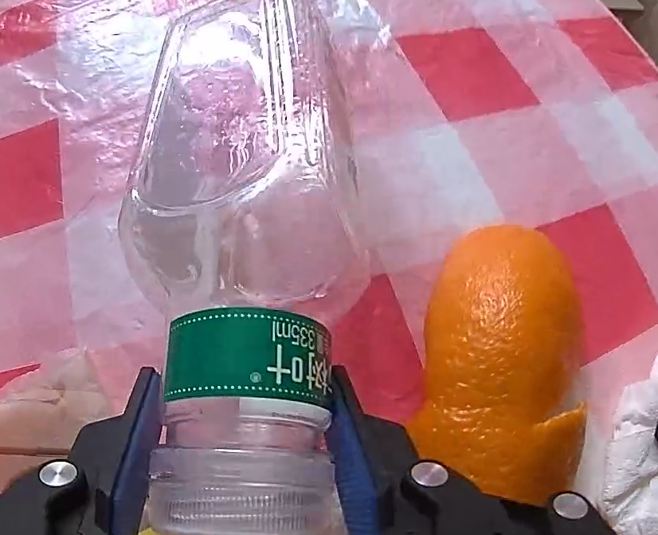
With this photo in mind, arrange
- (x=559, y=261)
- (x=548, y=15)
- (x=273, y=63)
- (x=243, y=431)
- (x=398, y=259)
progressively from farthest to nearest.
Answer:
(x=548, y=15) → (x=398, y=259) → (x=559, y=261) → (x=273, y=63) → (x=243, y=431)

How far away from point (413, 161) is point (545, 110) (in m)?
0.080

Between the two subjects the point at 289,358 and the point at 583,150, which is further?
the point at 583,150

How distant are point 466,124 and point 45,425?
19.8cm

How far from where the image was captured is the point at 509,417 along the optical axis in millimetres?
114

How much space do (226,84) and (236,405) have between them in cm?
8.1

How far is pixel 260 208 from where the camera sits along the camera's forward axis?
0.104 m

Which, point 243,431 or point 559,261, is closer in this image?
point 243,431

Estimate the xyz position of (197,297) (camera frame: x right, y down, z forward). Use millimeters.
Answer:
(-29, 7, 104)

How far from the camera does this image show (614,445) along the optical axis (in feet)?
0.481

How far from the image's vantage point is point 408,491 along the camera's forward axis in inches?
3.09

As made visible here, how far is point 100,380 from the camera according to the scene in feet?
0.476

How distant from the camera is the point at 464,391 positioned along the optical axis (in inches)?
4.77

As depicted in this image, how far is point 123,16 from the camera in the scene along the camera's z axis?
0.219 metres

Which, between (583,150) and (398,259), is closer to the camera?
(398,259)

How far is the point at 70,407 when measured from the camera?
0.435 ft

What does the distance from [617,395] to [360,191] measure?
12.5cm

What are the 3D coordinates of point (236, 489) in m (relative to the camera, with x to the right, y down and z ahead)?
(-0.017, 0.044, 0.090)

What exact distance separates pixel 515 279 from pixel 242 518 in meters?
0.098

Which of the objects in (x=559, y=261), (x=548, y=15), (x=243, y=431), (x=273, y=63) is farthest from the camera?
(x=548, y=15)

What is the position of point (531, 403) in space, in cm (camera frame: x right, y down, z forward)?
(5.4, 3.5, 11.7)

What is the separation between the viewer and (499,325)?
0.415ft

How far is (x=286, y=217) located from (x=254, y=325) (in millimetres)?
25
